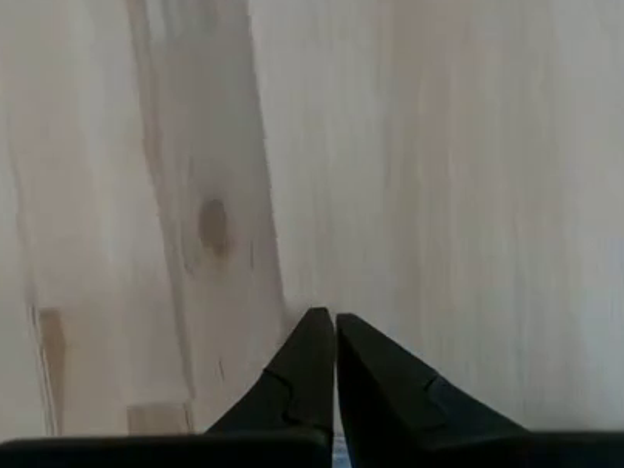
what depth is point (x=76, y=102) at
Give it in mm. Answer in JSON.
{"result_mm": 283}
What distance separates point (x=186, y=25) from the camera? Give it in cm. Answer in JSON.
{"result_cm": 28.0}
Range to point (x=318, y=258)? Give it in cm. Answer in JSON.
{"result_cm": 24.2}
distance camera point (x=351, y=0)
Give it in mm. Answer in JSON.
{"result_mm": 235}
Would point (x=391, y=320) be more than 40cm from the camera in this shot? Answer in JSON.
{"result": false}
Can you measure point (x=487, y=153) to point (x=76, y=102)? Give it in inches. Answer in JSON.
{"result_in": 8.9}
